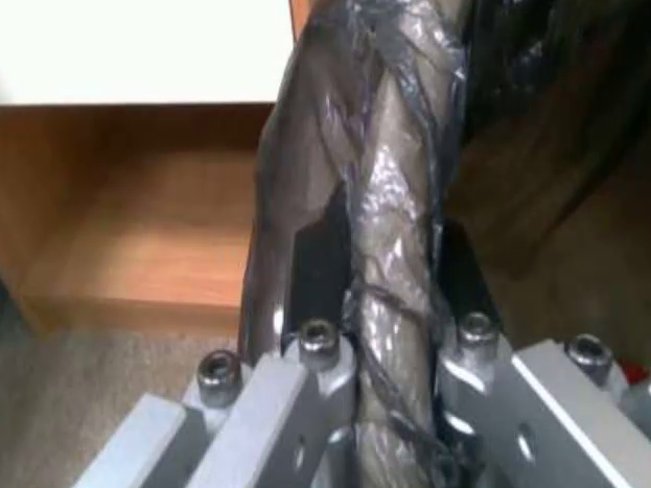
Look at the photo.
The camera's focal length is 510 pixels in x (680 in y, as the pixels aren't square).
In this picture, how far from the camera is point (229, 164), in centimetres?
69.6 centimetres
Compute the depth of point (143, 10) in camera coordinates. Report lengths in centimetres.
36.1 centimetres
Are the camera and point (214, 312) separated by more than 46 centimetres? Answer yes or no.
yes
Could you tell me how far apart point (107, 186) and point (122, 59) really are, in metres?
0.333 metres
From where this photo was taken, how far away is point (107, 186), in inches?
27.1 inches
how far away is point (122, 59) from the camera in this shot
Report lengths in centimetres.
38.9 centimetres
